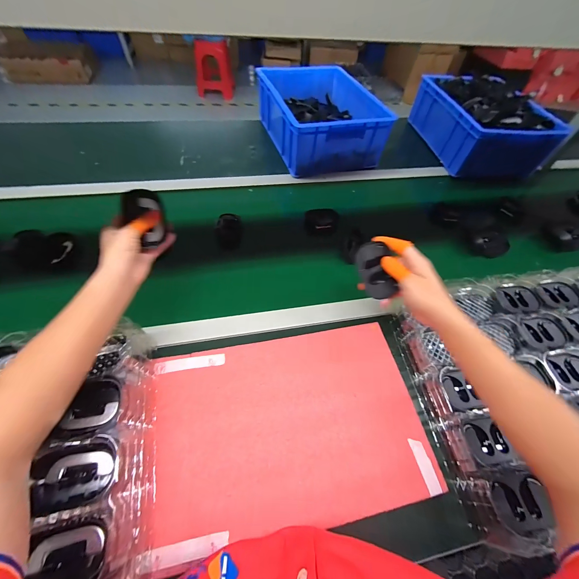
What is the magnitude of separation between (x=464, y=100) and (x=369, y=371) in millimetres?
893

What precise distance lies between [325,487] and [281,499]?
0.062 meters

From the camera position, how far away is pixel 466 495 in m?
0.371

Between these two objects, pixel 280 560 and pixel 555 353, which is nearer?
pixel 280 560

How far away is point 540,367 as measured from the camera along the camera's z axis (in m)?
0.448

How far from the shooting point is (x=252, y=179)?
0.744 meters

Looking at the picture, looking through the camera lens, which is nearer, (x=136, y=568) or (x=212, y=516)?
(x=136, y=568)

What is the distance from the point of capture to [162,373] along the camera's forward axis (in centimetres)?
43.2

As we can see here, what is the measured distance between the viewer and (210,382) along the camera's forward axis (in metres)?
0.435

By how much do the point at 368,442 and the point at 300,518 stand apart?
5.47 inches

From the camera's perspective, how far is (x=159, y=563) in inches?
12.48

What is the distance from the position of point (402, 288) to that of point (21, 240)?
74.3 cm

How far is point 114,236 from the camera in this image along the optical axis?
0.384m

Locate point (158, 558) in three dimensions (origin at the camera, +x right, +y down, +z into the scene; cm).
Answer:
(-15.9, 32.6, 32.0)

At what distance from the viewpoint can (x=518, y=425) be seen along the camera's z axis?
0.984ft

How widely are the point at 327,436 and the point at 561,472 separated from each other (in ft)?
0.854

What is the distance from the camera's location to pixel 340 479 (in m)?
0.375

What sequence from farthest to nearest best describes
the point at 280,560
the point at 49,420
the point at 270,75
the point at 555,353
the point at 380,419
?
the point at 270,75, the point at 555,353, the point at 380,419, the point at 49,420, the point at 280,560

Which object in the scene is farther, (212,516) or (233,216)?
(233,216)

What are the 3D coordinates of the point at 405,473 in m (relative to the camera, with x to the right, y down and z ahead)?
(0.169, 0.269, 0.385)

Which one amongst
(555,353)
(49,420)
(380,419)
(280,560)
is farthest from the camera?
(555,353)

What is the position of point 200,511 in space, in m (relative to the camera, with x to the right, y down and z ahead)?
(-0.119, 0.295, 0.350)

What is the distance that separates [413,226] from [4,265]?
98.0 cm
